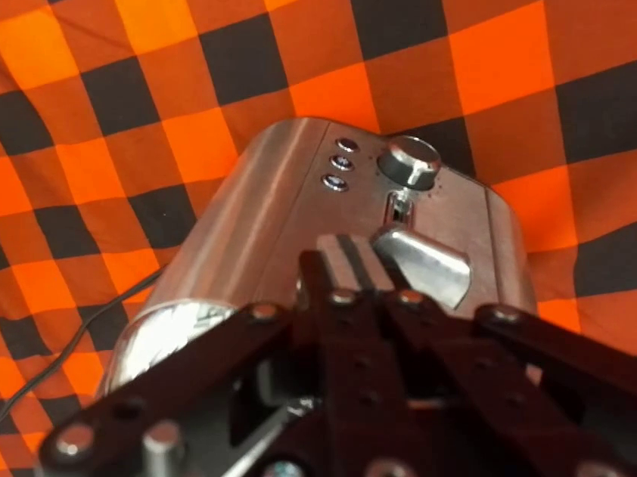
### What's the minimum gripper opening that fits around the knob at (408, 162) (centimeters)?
2.5

